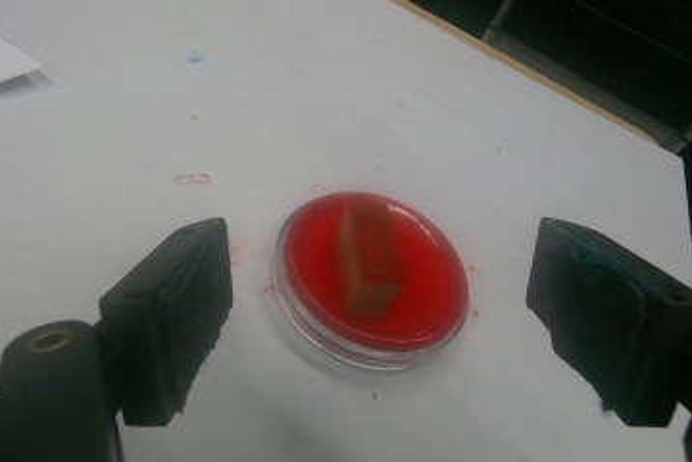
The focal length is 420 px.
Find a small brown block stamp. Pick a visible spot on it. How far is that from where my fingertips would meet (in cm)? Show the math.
Where the fingertips would meet: pixel (380, 255), depth ≈ 11.2 cm
Small brown block stamp: pixel (370, 255), depth ≈ 13.7 cm
Ahead = object depth − fingertip depth = 13.7 − 11.2 = 2.5 cm
Right of the fingertips ≈ -0.1 cm
Down from the fingertips ≈ 0.1 cm
Distance = √(ahead² + right² + down²) = √(2.5² + (-0.1)² + 0.1²) = 2.5 cm
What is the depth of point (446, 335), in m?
0.152
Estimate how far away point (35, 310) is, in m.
0.129
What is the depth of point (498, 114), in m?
0.331
